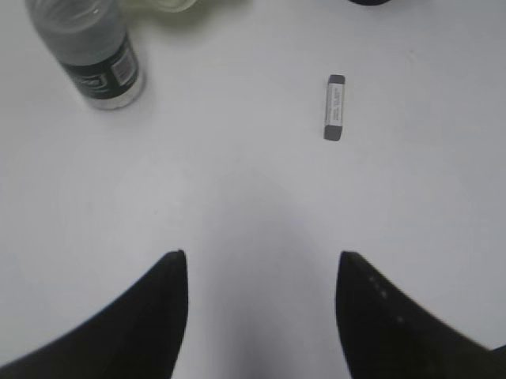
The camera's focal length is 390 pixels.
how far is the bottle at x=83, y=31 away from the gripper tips roughly 23.0 cm
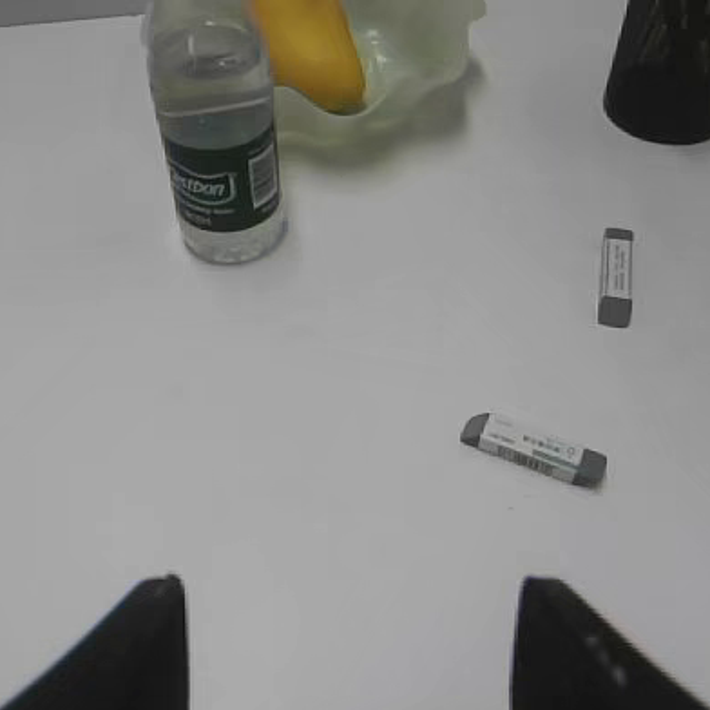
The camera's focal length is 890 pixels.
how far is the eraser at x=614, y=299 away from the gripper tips roughly 37.7 cm
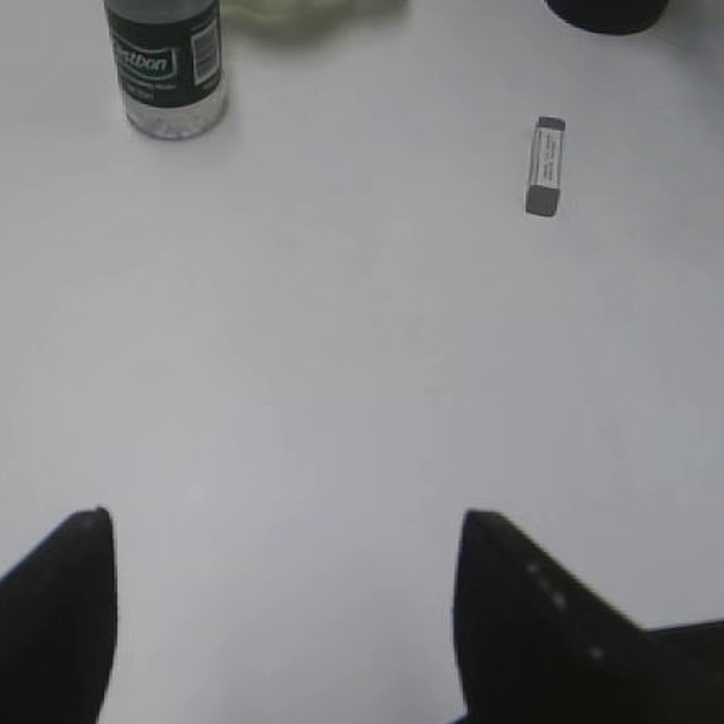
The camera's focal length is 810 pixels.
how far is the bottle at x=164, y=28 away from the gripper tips roughly 34.4 cm
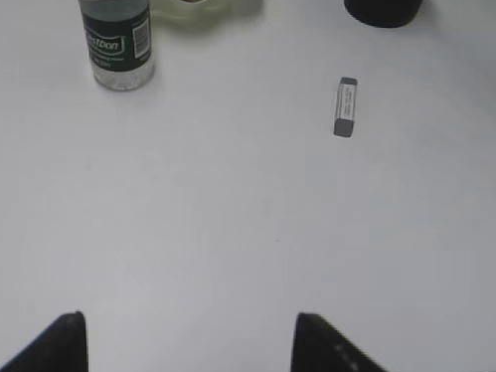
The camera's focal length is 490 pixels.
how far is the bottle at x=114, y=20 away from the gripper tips roughly 34.3 cm
